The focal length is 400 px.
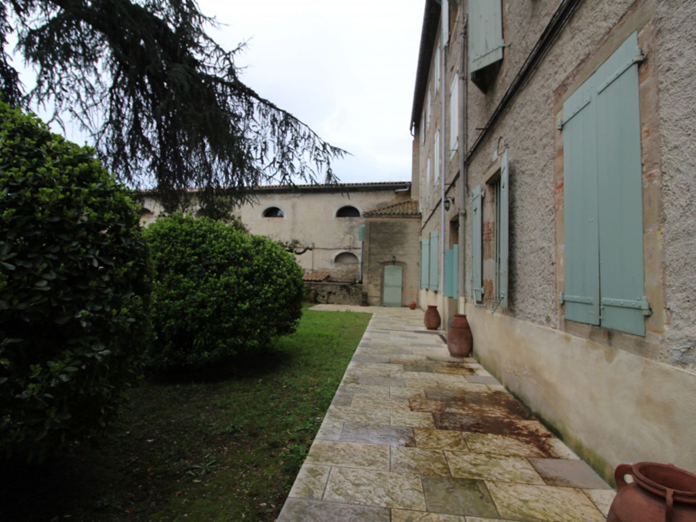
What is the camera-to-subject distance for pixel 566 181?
312 cm

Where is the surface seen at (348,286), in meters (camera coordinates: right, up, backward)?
(0.01, -1.16, -17.89)

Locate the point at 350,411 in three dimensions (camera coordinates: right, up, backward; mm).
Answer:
(26, -1404, -3727)

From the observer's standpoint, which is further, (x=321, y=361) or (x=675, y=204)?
(x=321, y=361)

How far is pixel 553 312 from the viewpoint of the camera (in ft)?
11.2

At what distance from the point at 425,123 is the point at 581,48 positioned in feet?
38.1

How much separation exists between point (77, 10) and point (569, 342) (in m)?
5.57

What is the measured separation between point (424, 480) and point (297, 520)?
0.86 m

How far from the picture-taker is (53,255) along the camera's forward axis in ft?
6.24

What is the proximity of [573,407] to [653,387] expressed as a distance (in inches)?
37.3

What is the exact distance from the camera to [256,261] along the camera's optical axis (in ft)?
15.6

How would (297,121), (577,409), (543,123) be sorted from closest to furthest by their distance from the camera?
(577,409)
(543,123)
(297,121)

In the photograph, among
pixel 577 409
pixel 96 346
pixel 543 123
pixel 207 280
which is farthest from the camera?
pixel 207 280

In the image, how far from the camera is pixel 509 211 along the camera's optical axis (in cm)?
446

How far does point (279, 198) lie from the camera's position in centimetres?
2270

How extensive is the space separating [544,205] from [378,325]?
7.10 meters

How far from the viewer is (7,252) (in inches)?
68.8

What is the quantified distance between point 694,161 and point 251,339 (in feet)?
13.3

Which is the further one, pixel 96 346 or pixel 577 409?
pixel 577 409

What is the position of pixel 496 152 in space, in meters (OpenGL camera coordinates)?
(1.91, 1.40, -5.15)

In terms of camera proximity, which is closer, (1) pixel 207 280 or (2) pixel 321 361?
(1) pixel 207 280

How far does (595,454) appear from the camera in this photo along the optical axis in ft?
8.77

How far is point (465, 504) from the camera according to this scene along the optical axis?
223 centimetres
